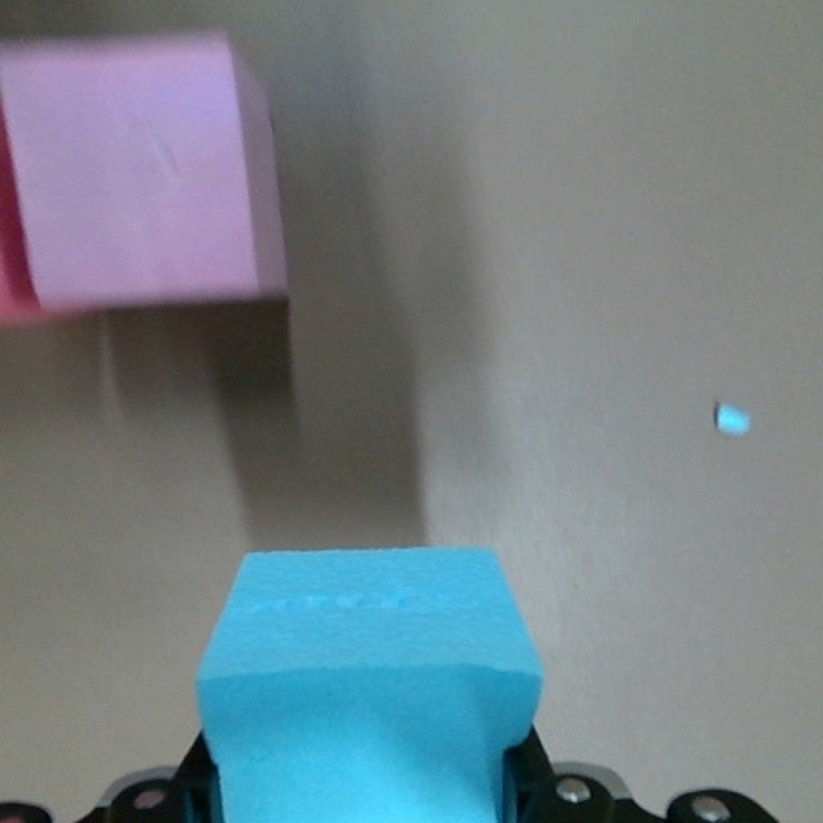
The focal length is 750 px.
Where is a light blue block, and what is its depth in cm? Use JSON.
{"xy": [369, 681], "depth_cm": 12.1}
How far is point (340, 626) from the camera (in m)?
0.133
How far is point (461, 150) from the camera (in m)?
0.246
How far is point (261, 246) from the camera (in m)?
0.207
